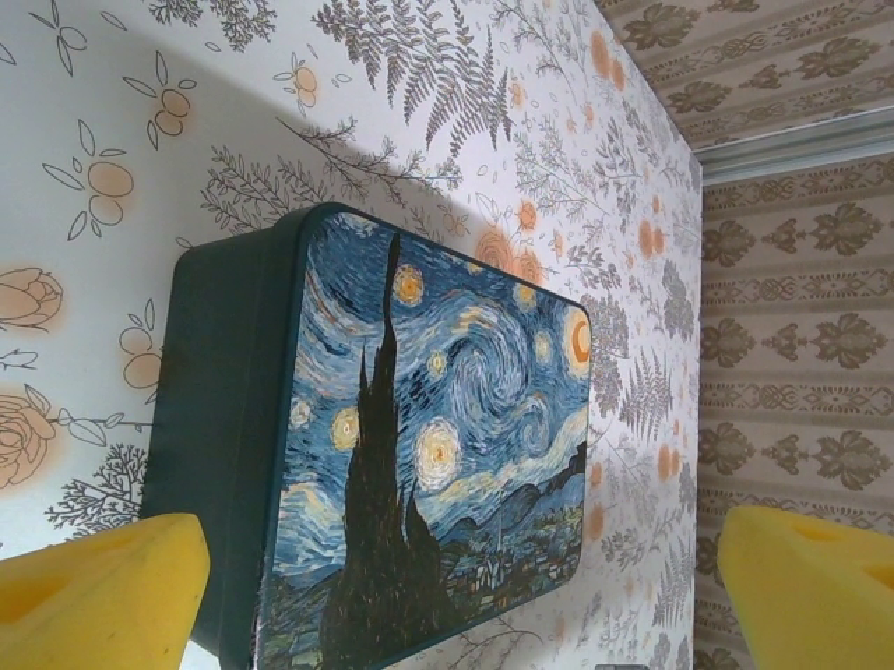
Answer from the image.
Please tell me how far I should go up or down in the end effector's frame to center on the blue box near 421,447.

3.3 cm down

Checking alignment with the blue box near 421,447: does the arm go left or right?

Left

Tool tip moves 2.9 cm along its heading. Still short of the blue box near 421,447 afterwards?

Yes

